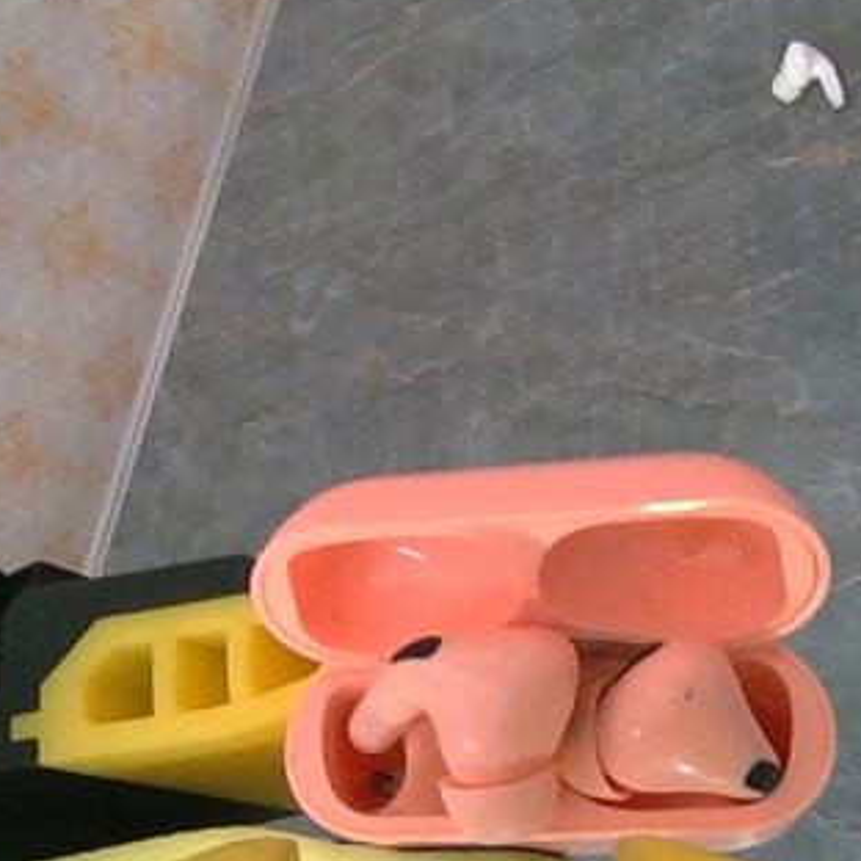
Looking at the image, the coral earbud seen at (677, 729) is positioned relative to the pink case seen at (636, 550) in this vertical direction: down.
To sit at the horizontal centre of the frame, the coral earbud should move left.
